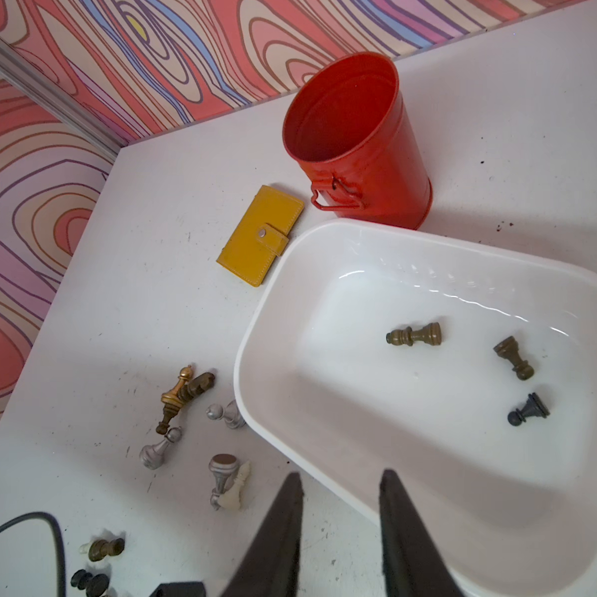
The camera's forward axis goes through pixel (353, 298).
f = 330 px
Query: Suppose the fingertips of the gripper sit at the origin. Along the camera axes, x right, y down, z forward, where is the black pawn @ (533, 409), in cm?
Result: 12.6, 1.9, 12.6
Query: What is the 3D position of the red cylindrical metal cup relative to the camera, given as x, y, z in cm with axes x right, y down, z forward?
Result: 0.4, -14.3, 30.5
